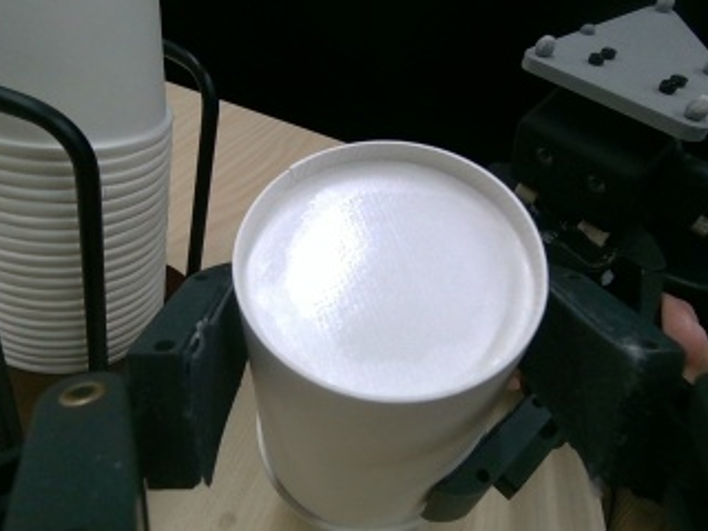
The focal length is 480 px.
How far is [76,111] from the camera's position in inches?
5.34

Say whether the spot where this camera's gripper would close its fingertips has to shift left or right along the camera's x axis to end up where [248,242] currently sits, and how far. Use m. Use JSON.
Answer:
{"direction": "left", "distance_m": 0.024}

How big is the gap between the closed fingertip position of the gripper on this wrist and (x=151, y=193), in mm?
104

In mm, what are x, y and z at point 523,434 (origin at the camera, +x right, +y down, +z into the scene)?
(44, 44, 126)

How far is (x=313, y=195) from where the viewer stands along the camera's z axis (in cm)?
8.8

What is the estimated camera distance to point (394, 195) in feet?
0.291

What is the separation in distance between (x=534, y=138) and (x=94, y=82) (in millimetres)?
143

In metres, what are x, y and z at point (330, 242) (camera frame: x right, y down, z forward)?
(-0.004, -0.004, 0.084)

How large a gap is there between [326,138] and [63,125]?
39.4cm

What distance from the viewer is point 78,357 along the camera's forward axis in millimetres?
184

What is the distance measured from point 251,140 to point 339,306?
15.67 inches

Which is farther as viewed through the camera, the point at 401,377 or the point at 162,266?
the point at 162,266

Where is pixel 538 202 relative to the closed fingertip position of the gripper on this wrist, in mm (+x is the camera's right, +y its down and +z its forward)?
(63, -30, 70)

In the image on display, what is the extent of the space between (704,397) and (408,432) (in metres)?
0.040

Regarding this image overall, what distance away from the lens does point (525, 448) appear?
124mm

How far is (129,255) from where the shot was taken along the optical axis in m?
0.175

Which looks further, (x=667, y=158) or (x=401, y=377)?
(x=667, y=158)

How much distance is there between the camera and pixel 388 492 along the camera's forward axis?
0.096m

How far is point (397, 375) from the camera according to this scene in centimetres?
7.4

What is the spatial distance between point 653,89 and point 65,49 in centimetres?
17.3

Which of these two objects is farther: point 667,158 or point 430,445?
point 667,158

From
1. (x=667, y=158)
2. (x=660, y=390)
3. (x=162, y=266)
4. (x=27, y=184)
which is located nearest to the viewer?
(x=660, y=390)

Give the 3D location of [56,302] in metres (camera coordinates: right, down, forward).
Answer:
(-0.106, 0.013, 0.166)

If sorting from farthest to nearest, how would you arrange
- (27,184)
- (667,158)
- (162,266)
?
1. (162,266)
2. (667,158)
3. (27,184)

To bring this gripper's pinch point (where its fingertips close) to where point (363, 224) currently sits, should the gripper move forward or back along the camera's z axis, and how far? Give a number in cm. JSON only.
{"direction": "back", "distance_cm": 2.7}

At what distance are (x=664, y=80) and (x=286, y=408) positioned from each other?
0.150 metres

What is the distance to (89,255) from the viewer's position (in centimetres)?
14.2
